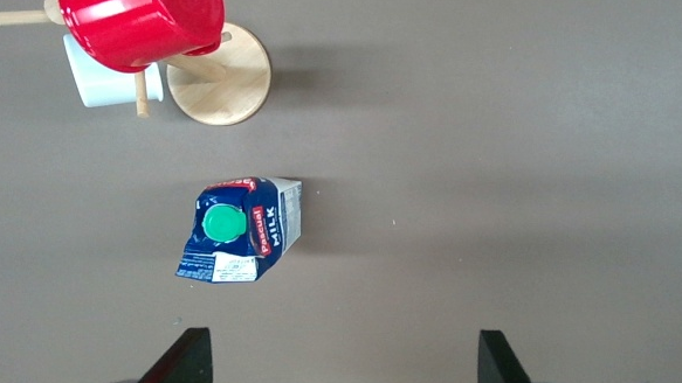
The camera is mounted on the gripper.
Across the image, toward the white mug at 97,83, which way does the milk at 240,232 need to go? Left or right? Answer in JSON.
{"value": "left"}
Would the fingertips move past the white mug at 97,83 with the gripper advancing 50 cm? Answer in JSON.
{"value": true}
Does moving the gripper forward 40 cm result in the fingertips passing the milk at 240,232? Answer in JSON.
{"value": true}
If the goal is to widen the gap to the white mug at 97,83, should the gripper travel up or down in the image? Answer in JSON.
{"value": "down"}
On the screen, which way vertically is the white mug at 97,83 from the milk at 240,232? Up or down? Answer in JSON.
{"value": "up"}
